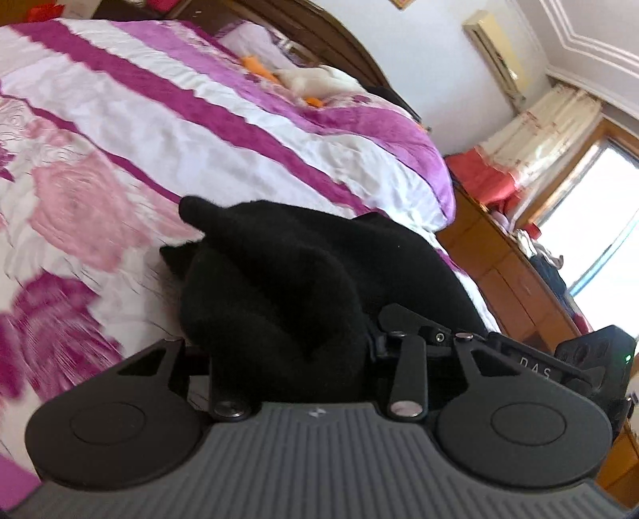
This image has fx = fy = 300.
Tell me which of the bed at pixel (132,132) and the spot at (529,115) is more distant from the lens.
=> The spot at (529,115).
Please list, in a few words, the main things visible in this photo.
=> Bed, black cloth, gripper, wooden cabinet, curtain, window.
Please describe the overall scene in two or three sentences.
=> The photo shows a tilted view of a bedroom, with a dark gripper in the foreground and a bunched piece of fabric directly in front of it. Behind the fabric is a bed with a wooden headboard and white, pink and purple floral and striped bedding. Wooden furniture and a bright window with a red and cream curtain are visible on the right.
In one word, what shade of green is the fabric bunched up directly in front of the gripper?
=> Black
